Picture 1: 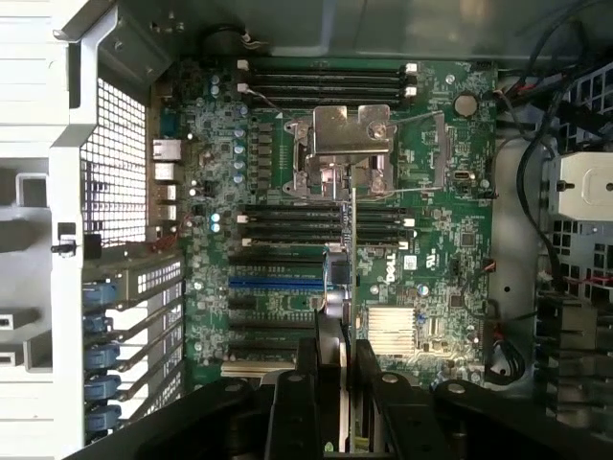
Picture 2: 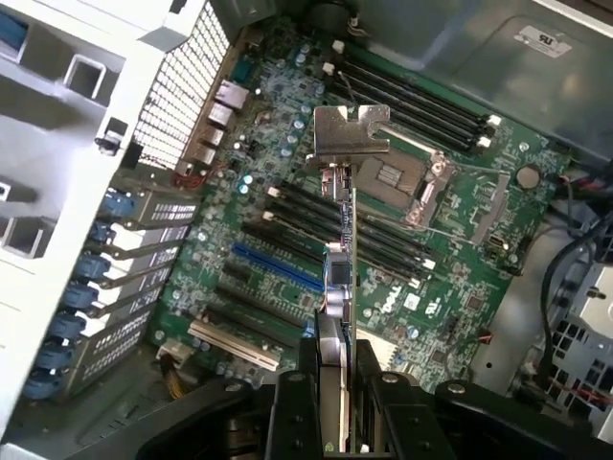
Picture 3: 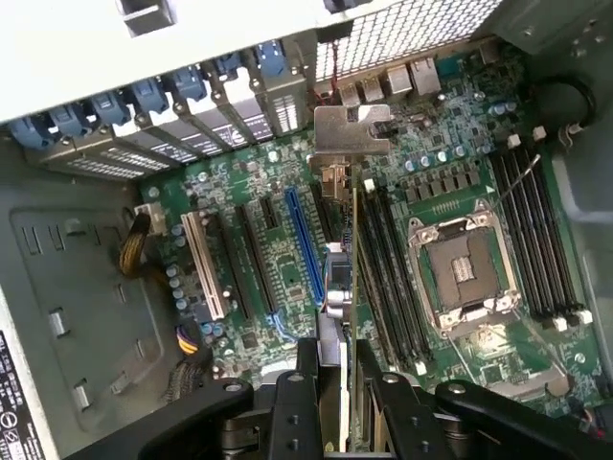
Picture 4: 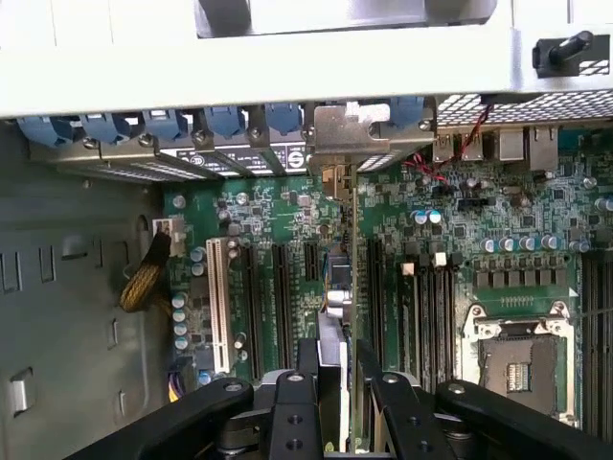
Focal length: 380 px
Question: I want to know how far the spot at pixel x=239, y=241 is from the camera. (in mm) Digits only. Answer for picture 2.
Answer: 341

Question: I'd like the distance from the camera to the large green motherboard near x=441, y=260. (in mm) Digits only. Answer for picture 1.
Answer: 348

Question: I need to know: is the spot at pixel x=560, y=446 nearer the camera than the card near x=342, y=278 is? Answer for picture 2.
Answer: yes

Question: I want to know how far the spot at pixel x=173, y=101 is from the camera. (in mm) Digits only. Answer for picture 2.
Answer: 247

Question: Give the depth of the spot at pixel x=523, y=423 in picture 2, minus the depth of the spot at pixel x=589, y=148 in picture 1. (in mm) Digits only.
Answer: -222

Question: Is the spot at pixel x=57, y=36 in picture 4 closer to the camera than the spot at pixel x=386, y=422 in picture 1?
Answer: no

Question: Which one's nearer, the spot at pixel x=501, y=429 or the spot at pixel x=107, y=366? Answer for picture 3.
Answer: spot at pixel x=501, y=429

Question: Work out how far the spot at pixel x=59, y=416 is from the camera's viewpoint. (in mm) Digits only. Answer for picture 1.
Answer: 204

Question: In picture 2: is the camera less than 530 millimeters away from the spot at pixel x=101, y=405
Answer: yes

